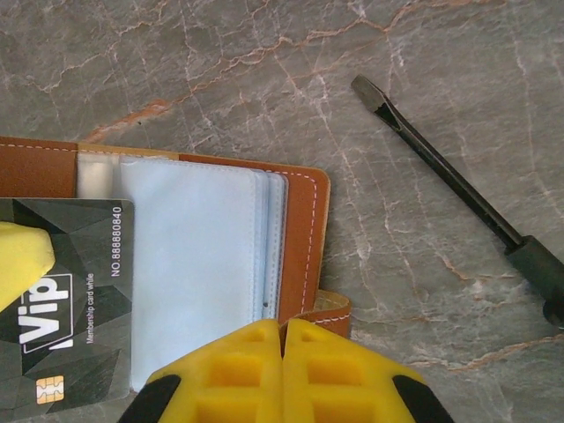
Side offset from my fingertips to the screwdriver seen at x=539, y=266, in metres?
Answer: right 0.066 metres
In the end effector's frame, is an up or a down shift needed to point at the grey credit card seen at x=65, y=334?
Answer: down
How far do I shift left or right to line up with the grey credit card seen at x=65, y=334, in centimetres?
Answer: left 8.0 centimetres
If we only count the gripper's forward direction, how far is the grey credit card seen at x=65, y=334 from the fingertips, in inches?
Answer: 0.9 inches
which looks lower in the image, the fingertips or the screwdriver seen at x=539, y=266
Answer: the fingertips
